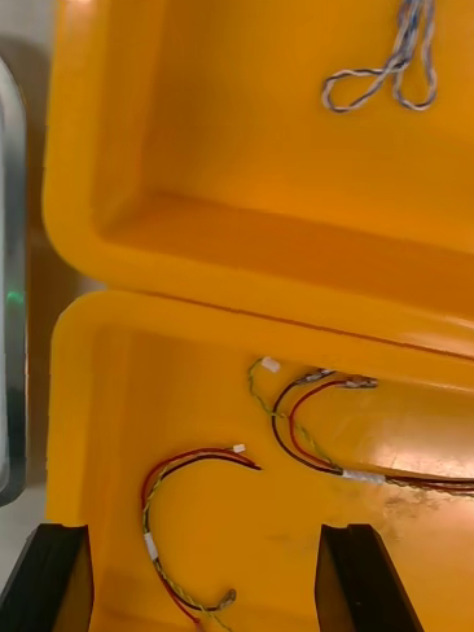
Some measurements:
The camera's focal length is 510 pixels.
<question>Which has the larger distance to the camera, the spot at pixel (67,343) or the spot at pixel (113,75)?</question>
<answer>spot at pixel (67,343)</answer>
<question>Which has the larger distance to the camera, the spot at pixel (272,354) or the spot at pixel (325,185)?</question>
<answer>spot at pixel (325,185)</answer>
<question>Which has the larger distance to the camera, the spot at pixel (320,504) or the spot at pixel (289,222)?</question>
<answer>spot at pixel (320,504)</answer>
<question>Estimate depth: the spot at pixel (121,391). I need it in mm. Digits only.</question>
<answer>279</answer>
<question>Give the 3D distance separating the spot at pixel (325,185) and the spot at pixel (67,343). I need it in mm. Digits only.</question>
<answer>128</answer>
